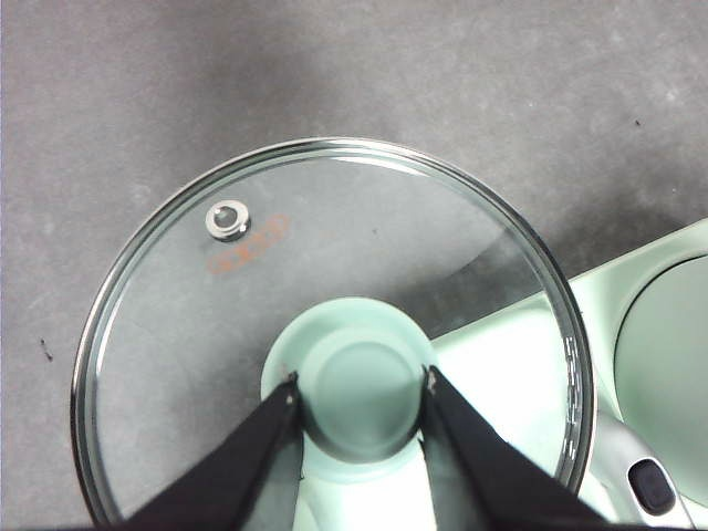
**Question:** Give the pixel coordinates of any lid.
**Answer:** [332, 332]

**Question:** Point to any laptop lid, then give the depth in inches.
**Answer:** No laptop lid in this image

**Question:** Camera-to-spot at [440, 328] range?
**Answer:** 13.7 in

